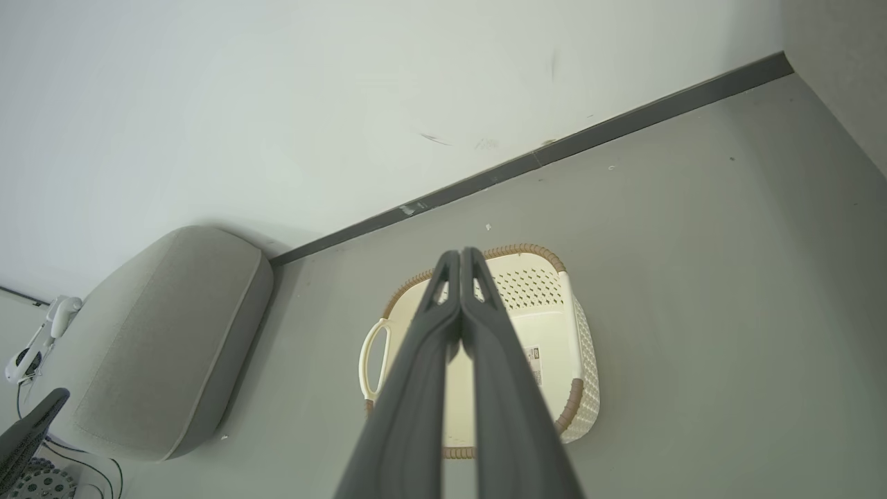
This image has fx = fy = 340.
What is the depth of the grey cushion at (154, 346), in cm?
78.0
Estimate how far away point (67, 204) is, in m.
0.982
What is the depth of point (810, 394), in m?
0.310
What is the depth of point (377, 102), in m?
0.594
